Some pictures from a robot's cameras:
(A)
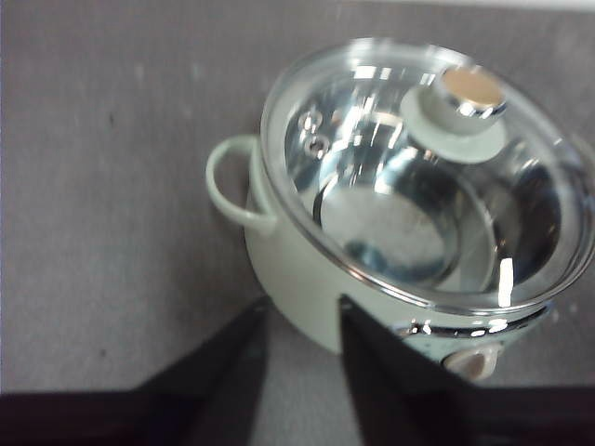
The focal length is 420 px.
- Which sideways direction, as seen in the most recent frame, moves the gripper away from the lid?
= left
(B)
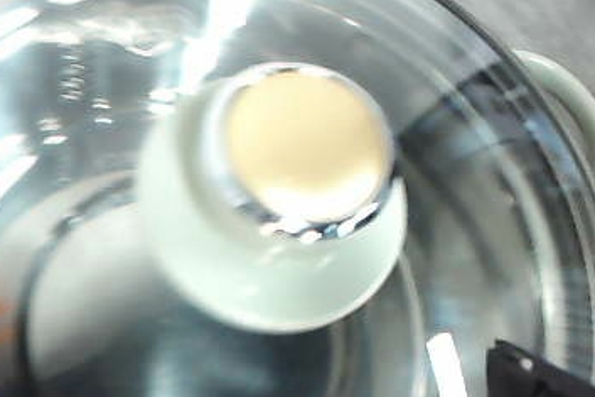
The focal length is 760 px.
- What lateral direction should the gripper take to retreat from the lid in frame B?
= right
